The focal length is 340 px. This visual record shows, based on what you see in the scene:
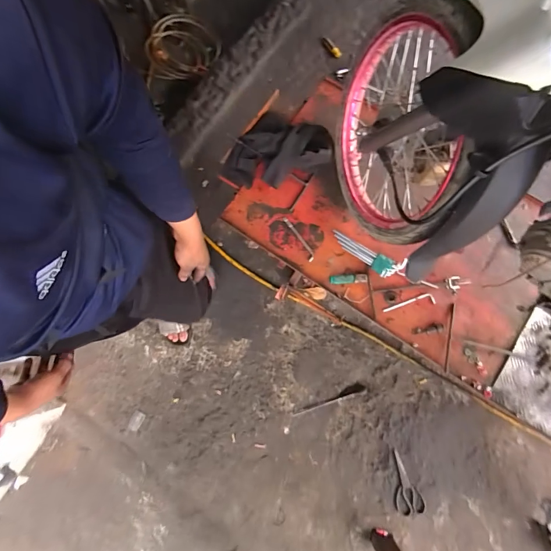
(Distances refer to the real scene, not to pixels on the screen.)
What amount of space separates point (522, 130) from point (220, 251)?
1.139 meters

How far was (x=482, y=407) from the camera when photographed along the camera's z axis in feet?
4.258

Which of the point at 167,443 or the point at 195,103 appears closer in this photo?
the point at 167,443

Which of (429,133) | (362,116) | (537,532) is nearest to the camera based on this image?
(429,133)

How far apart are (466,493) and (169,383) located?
3.817ft

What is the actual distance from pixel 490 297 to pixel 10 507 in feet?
5.777

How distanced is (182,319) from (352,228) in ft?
1.805

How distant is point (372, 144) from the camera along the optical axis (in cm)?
74.7

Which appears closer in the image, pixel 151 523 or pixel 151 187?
pixel 151 187

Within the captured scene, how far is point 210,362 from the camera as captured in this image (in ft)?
4.497

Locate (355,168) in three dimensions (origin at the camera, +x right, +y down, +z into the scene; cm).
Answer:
(23.5, -31.6, 97.5)

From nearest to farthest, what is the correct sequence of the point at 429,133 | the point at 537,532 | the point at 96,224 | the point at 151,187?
the point at 96,224 → the point at 151,187 → the point at 429,133 → the point at 537,532

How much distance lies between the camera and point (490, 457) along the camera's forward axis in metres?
1.269

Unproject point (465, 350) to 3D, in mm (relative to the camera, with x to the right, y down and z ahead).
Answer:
(531, 207, 946)

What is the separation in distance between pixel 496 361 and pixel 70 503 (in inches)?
59.49

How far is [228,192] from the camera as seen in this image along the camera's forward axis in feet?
4.831

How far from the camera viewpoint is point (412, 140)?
76.4 centimetres

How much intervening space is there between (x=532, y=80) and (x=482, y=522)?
1.450 m

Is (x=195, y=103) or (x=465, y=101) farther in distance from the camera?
(x=195, y=103)

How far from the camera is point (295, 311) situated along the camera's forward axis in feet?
4.543

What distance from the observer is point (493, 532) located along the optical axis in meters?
1.230

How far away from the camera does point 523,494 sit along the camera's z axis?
1.237m

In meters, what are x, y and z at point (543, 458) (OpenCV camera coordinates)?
(1.008, 0.686, 1.292)
